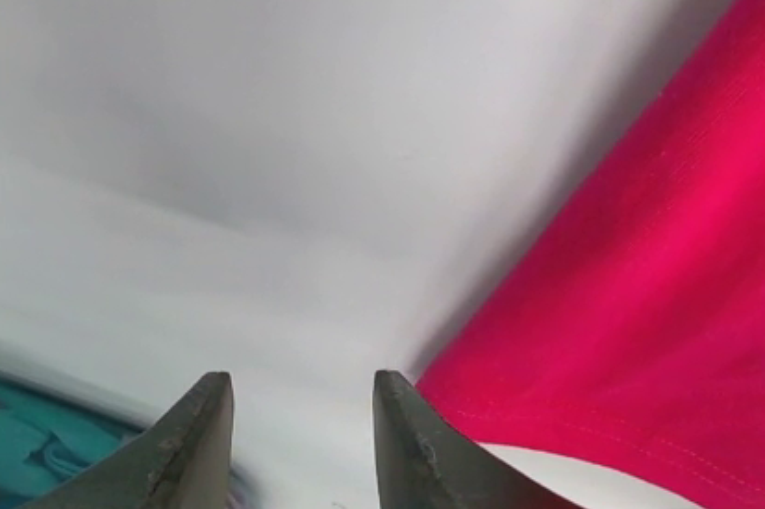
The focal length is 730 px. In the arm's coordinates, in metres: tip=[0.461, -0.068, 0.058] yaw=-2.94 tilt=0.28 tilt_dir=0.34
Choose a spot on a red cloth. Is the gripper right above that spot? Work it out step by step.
Red cloth: at (691, 335)
Going straight down, the gripper lands at: (346, 240)
Gap right in the picture: about 0.080 m
Gap up in the picture: about -0.004 m
Picture right, in the arm's axes = (cos(yaw), sin(yaw)) = (cos(-2.94), sin(-2.94)) = (-0.980, -0.200)
Picture up, in the arm's axes = (-sin(yaw), cos(yaw)) = (0.200, -0.980)
Move = gap right * picture right + gap up * picture up = 0.080 * (-0.980, -0.200) + (-0.004) * (0.200, -0.980) = (-0.079, -0.012) m
Goal = tip + move = (0.461, -0.068) + (-0.079, -0.012) = (0.382, -0.080) m
Distance to move = sqrt((-0.079)^2 + (-0.012)^2) = 0.080 m
Lined up (within 0.02 m)? 0.080 >= 0.02, so no
